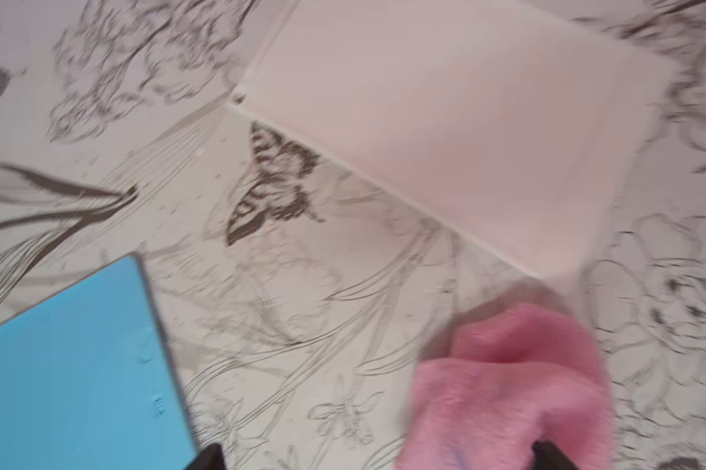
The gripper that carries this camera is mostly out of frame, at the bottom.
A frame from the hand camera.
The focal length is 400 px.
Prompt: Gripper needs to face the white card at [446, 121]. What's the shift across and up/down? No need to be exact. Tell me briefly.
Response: Just 4 cm to the right and 4 cm up.

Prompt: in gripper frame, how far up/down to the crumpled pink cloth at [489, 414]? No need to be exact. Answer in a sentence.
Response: For the arm to point straight at the crumpled pink cloth at [489, 414], its up/down shift in the gripper's own frame is 6 cm down.

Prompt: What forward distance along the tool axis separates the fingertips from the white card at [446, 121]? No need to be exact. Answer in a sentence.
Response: That'd be 20 cm.

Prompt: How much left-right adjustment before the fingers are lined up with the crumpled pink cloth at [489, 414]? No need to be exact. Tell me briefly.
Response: Roughly 5 cm to the right.

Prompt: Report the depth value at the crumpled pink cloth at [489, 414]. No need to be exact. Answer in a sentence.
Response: Its depth is about 18 cm.

